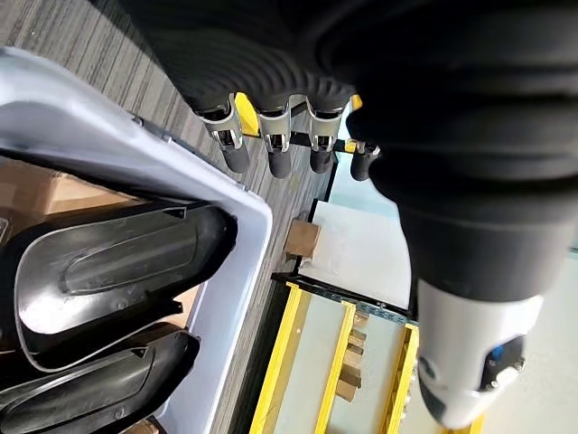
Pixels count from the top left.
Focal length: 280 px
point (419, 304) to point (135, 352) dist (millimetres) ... 387
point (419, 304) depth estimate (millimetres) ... 69
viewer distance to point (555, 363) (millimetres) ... 1271
